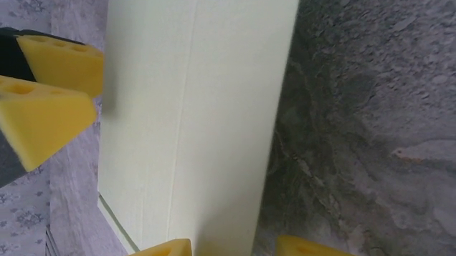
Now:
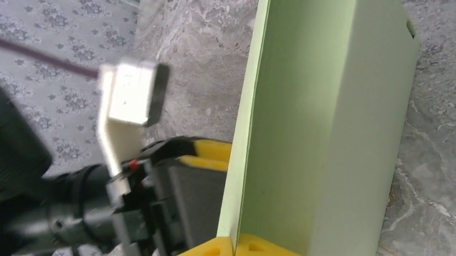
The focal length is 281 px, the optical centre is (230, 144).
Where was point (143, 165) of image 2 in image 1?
moved
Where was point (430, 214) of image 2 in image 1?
[293, 171]
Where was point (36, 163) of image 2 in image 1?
moved
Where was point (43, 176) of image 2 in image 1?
moved
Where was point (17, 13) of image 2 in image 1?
out of view
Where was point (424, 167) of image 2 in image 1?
[293, 111]
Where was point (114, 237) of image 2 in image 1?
moved
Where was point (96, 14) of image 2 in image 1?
out of view
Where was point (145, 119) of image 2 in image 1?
moved
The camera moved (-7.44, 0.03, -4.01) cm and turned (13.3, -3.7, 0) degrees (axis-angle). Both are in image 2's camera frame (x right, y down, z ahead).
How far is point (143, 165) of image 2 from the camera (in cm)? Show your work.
In image 1: it moved, so can't triangulate
Depth by eye ≈ 17.5 cm
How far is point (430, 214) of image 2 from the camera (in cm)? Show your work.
In image 1: (293, 171)
Lens distortion: small
With the camera's turn undone = (293, 171) rotated by (-13.3, 3.7, 0) degrees = (316, 241)
Disparity in x = 316 - 430 = -114 px
Pixels from centre = 316 - 230 = 86 px
Depth = (focal length × move right - pixels from centre × move ahead) / disparity = (281 × (-7.44) - 86 × (-4.01)) / (-114) = (-2090.64 - (-344.86)) / (-114) = -1745.78 / (-114) = 15.3 cm
